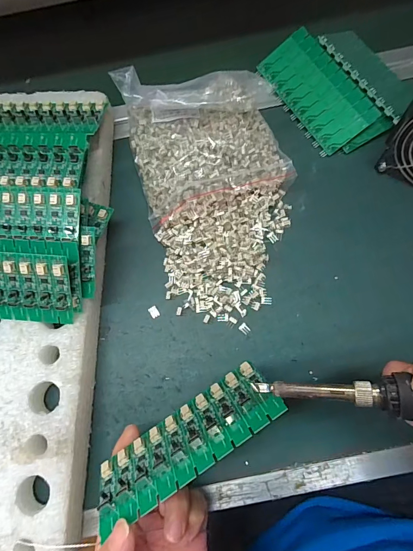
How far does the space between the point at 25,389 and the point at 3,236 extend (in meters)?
0.131

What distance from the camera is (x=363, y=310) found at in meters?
0.317

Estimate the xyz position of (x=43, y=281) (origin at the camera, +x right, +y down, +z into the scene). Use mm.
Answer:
(-137, 5, 280)

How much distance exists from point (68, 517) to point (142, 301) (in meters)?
0.180

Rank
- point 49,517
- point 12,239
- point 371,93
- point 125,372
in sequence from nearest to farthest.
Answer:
point 49,517, point 12,239, point 125,372, point 371,93

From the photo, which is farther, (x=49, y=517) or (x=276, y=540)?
(x=276, y=540)

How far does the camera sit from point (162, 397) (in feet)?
1.001

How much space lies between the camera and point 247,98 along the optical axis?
33.9 centimetres

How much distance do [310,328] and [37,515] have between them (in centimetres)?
26.9

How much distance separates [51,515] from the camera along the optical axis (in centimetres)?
25.1

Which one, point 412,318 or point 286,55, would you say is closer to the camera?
point 412,318

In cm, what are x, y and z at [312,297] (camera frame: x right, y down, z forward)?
(10.3, 2.1, 32.4)

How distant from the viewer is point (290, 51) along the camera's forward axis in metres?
0.377

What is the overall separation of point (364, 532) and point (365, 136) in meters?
0.400

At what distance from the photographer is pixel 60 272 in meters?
0.271

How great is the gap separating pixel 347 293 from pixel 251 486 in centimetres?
19.2

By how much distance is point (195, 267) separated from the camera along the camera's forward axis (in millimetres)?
328

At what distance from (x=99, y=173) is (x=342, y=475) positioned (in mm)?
355

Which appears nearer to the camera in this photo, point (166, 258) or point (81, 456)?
point (81, 456)

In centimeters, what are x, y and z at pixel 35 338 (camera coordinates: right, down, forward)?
(-14.9, 5.5, 29.2)

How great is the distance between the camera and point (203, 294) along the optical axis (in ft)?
1.060

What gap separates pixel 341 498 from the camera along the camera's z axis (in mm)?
365

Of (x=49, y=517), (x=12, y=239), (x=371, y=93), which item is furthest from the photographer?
(x=371, y=93)
